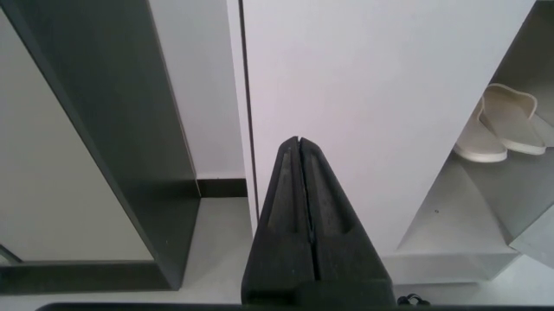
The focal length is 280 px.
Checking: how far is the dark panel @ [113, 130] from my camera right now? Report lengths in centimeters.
Its depth is about 40.0 centimeters.
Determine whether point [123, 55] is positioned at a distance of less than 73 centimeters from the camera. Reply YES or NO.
YES.
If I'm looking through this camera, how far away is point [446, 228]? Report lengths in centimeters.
About 59.8 centimeters.
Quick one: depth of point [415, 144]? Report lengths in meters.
Estimated at 0.357 meters.
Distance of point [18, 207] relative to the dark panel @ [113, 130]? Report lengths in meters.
They're about 0.204 meters apart.
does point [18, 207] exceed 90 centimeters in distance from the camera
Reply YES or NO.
NO.
